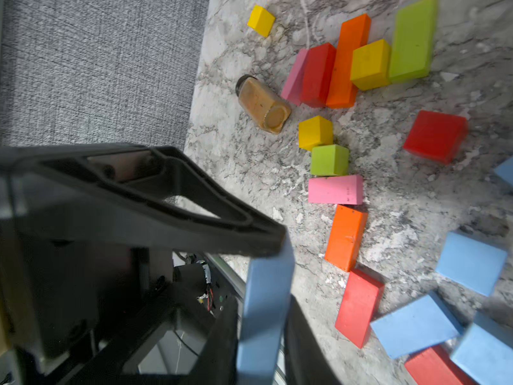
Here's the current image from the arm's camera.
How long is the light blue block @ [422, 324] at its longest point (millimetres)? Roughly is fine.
61mm
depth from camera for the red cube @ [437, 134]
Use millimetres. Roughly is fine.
163mm
